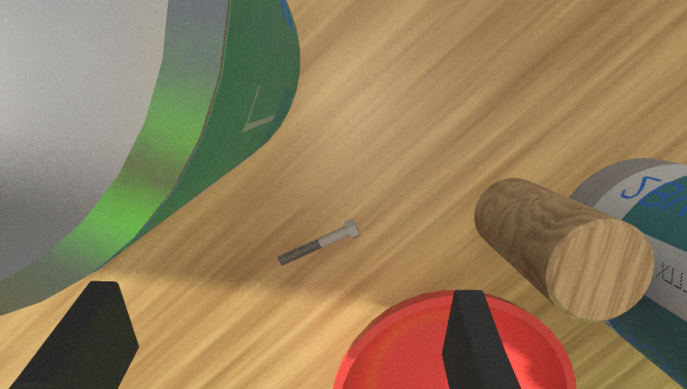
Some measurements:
### Between the can at (x=125, y=121) and the cylinder at (x=566, y=249), how far is it in cm?
9.7 cm.

### Would the bowl at (x=422, y=343) be more than 10 cm from the camera in this shot?
Yes.

### How far off is the bolt at (x=321, y=242) from the bowl at (x=422, y=343) in cm?
5.5 cm.

### What's the camera's distance to the can at (x=125, y=121) in cm?
3.9 cm.

### So how far is the spot at (x=644, y=35) from the spot at (x=417, y=57) in cm?
7.6 cm.

### Report the point-to-point distance between the spot at (x=477, y=106) and the spot at (x=317, y=164). I need it in cm.
5.8 cm.

### What's the camera's distance to the spot at (x=271, y=193) in cm?
15.3 cm.

